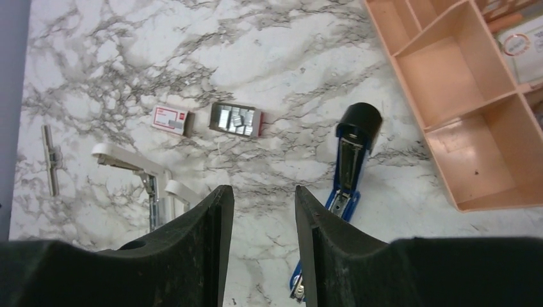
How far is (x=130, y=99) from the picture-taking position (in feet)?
1.562

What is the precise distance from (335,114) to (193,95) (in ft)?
0.716

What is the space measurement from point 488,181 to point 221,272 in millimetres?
286

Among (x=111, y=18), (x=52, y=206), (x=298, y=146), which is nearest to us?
(x=298, y=146)

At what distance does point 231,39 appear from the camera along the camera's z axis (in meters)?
0.399

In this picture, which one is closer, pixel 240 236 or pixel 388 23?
pixel 388 23

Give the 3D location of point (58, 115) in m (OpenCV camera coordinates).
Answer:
(-0.433, -0.080, 0.555)

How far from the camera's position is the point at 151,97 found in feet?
1.498

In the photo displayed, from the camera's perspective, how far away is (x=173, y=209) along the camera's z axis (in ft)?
1.404

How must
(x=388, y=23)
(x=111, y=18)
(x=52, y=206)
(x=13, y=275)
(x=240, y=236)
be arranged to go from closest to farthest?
(x=13, y=275) < (x=388, y=23) < (x=240, y=236) < (x=111, y=18) < (x=52, y=206)

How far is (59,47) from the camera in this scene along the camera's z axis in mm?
561

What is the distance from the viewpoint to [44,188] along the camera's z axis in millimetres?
569

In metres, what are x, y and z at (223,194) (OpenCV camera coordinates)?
(-0.022, 0.018, 0.123)

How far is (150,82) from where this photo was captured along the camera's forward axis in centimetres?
45.8

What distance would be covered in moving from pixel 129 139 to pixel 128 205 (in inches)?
4.48

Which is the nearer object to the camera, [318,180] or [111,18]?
[318,180]

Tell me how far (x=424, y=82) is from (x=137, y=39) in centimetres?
45.0

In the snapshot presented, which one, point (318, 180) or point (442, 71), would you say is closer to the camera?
point (442, 71)

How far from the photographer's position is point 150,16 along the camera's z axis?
462mm

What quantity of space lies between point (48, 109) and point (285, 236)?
1.843 feet

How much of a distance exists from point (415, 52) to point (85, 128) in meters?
0.558

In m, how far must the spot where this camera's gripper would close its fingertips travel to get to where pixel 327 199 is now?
0.191

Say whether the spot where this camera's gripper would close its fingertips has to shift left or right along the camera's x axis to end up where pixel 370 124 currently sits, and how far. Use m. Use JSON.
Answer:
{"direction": "right", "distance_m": 0.070}

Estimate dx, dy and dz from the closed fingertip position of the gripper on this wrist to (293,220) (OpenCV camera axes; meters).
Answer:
(0.031, 0.064, 0.206)

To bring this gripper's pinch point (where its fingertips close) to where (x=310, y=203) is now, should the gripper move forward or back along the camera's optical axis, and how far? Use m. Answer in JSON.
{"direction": "back", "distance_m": 0.039}

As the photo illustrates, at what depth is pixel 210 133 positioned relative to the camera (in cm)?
40.8

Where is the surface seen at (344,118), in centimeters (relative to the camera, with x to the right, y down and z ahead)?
(4.9, -2.5, 19.1)
